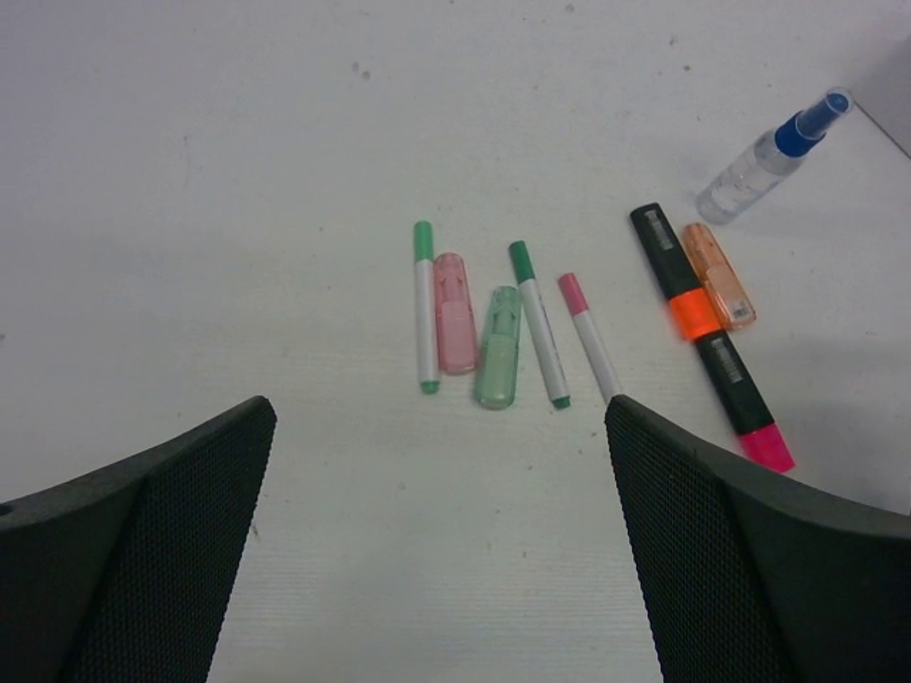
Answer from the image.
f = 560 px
Question: If the pink highlighter at (457, 337) tows the blue-capped bottle at (776, 155) behind it, which way is the pair heading in the image, left or right?
A) right
B) left
Answer: B)

Question: Tapping the blue-capped bottle at (776, 155) on its left edge sends it which way, toward the centre or away from the centre of the image?
A) away from the centre
B) toward the centre
Answer: A)

